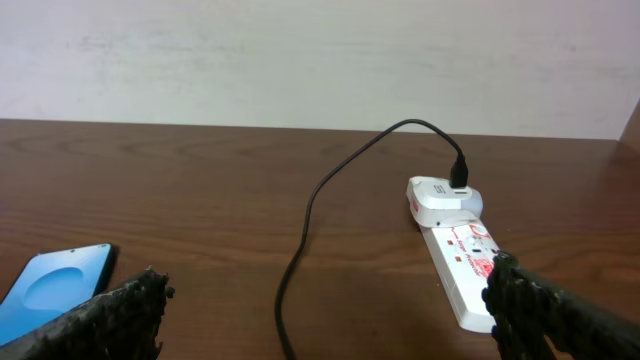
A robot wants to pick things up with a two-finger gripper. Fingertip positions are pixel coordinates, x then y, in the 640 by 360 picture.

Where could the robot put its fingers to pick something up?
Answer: [[422, 268], [502, 258]]

